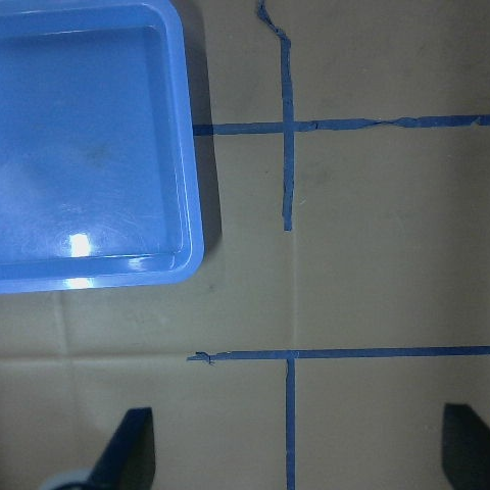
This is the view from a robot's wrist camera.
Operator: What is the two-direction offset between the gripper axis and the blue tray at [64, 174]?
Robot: Left by 20.7cm, up by 9.9cm.
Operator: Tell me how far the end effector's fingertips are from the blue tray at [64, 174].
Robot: Approximately 39.2cm.
